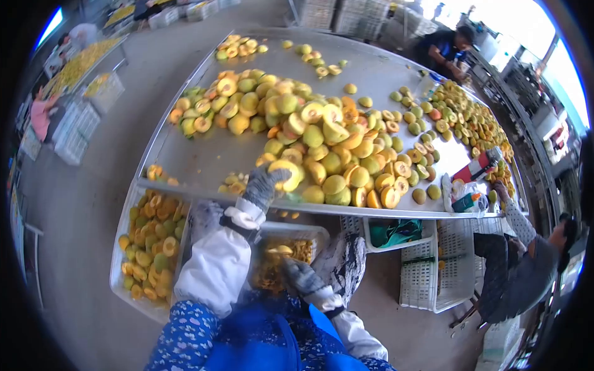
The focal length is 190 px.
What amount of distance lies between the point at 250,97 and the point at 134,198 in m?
0.710

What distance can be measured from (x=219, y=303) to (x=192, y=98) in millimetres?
686

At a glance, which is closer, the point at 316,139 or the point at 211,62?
the point at 316,139

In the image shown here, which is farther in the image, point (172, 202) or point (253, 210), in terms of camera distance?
point (172, 202)

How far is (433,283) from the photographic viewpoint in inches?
22.49

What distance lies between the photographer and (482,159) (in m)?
0.481

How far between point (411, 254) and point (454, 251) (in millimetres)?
310

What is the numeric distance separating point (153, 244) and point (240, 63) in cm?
92.3

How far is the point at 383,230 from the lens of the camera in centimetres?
61.1

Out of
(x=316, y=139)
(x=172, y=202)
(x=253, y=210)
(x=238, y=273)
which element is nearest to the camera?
(x=238, y=273)

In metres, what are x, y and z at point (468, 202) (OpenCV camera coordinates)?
(0.646, 0.073, 0.508)

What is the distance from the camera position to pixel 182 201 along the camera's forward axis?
684mm

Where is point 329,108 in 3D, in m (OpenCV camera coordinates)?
(0.094, -0.221, 0.514)

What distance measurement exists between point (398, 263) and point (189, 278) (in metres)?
0.975

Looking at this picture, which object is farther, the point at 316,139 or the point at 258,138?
the point at 258,138

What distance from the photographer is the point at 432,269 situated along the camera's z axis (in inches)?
24.38

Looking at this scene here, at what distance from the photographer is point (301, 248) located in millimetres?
784

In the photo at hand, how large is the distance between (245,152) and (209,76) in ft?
1.829

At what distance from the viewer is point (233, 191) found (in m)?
0.507

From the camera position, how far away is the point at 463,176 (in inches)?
23.62

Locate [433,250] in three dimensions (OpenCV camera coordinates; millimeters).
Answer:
(590, 290, 648)

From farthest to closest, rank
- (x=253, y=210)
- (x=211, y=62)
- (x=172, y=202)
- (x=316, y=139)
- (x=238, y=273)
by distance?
(x=211, y=62), (x=172, y=202), (x=316, y=139), (x=253, y=210), (x=238, y=273)

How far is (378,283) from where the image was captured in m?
0.819
